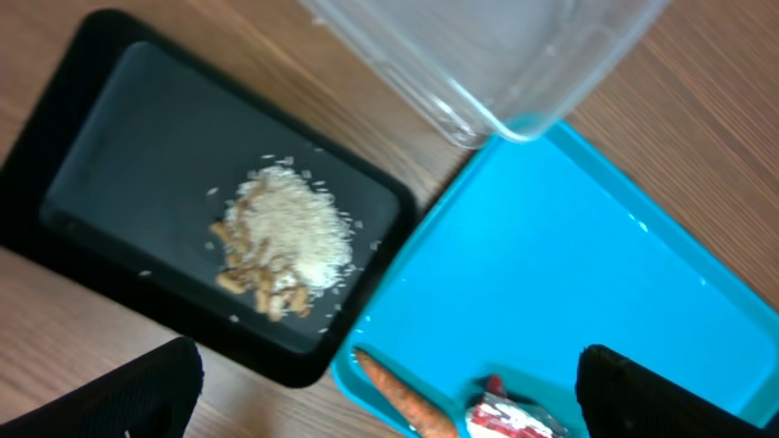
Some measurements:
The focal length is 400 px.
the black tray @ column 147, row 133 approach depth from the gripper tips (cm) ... 24
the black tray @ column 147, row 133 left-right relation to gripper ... left
